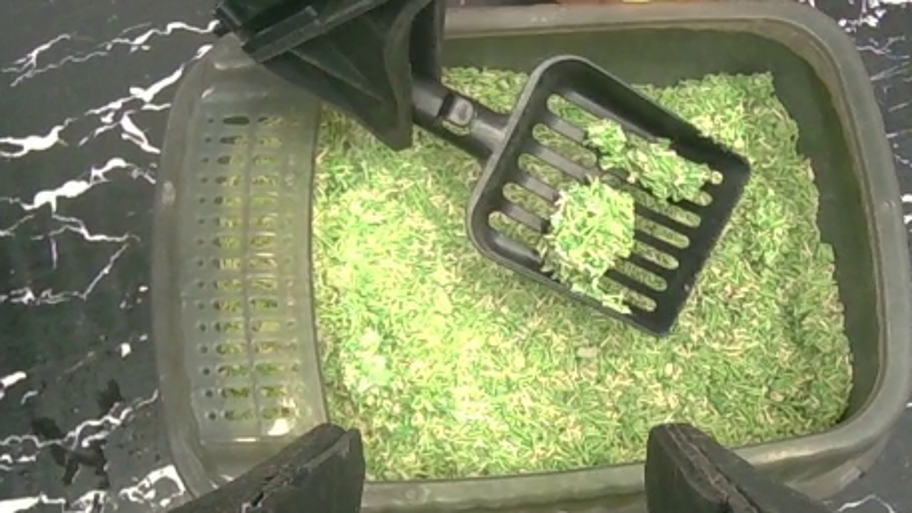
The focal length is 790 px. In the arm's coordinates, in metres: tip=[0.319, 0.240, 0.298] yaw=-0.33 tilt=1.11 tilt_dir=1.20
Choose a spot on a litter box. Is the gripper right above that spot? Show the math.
Litter box: at (242, 382)
Spot straight below the gripper: (457, 479)
Gap right in the image ≈ -0.095 m
Gap up in the image ≈ 0.043 m
Image right, in the arm's axes = (cos(yaw), sin(yaw)) = (cos(-0.33), sin(-0.33)) = (0.946, -0.324)
Image up, in the arm's axes = (-sin(yaw), cos(yaw)) = (0.324, 0.946)
Move = gap right × image right + gap up × image up = -0.095 × (0.946, -0.324) + 0.043 × (0.324, 0.946) = (-0.076, 0.071) m
Target = tip + move = (0.319, 0.240) + (-0.076, 0.071) = (0.243, 0.311) m
Distance to move = √((-0.076)² + 0.071²) = 0.104 m
Lined up (within 0.02 m)? 0.104 ≥ 0.02, so no
